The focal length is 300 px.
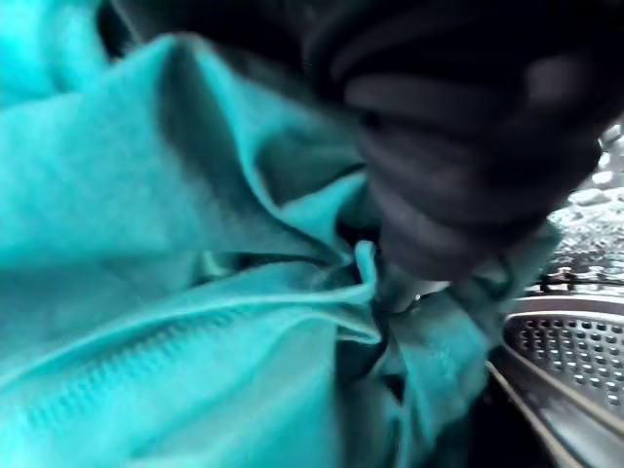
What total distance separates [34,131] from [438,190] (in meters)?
0.091

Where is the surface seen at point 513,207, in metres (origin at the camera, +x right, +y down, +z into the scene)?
(0.042, -0.010, 0.066)

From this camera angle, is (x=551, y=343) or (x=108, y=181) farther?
(x=551, y=343)

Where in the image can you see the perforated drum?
(571, 336)

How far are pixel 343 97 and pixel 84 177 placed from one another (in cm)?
6.4

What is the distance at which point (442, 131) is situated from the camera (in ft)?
0.200

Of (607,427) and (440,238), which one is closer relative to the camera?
(440,238)

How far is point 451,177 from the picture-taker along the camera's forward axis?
6.3cm

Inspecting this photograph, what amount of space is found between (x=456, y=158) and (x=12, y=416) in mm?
106

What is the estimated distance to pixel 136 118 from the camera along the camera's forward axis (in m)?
0.069

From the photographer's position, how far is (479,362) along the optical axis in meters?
0.085

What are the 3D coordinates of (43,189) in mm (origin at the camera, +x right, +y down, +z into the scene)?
(-67, -15, 74)

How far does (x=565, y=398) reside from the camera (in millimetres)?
146

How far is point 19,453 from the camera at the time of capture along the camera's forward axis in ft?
0.216

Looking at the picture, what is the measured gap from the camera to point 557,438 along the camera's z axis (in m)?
0.134

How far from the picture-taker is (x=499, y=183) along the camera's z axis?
62 millimetres

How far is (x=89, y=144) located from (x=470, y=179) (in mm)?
84

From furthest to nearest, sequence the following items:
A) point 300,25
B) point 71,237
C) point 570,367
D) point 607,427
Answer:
1. point 570,367
2. point 607,427
3. point 71,237
4. point 300,25
